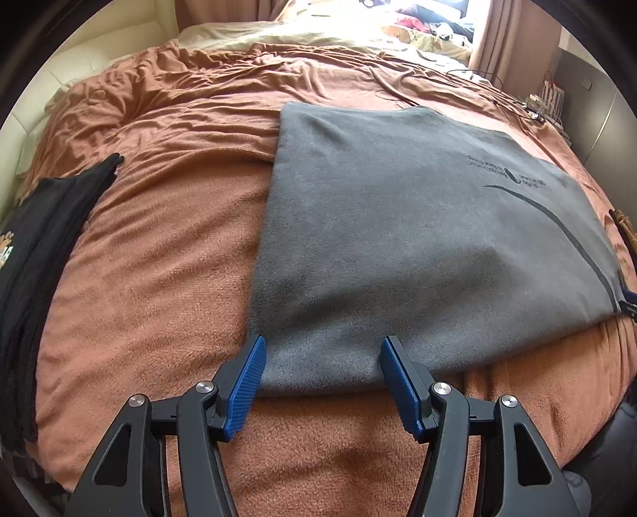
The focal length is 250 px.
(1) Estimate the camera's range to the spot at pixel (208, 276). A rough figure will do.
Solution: 15 cm.
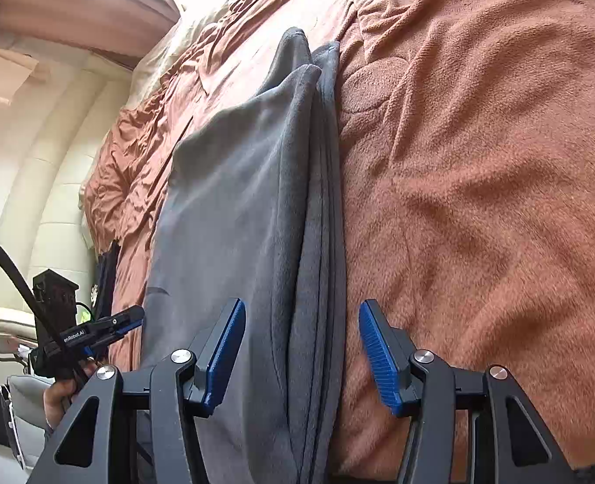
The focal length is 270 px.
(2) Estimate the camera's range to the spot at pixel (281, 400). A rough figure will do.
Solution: 14 cm.
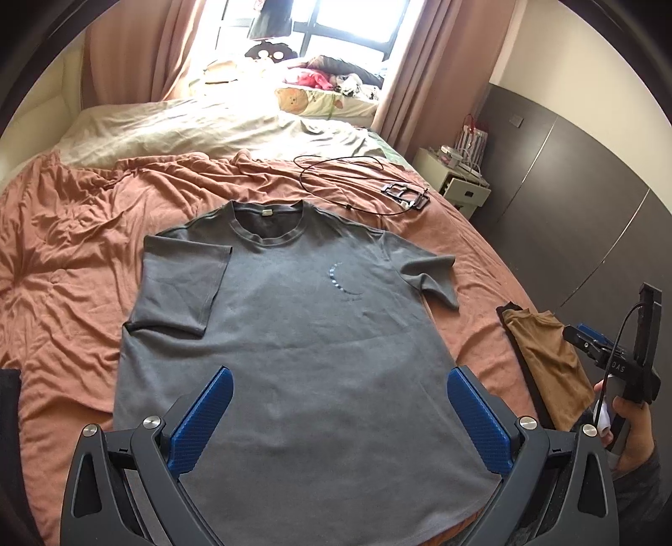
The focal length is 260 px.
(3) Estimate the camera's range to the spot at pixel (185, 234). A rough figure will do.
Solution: 49 cm.
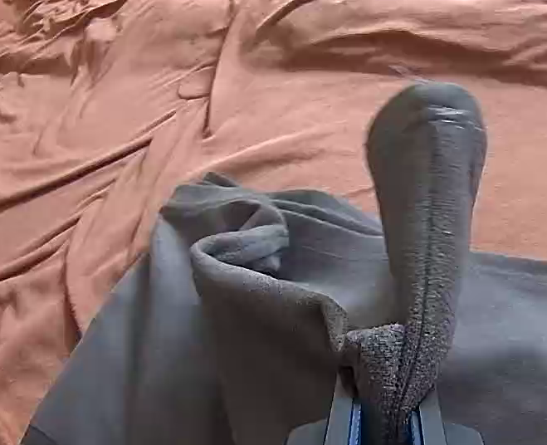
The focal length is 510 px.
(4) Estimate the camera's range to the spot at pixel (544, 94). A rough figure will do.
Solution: 41 cm.
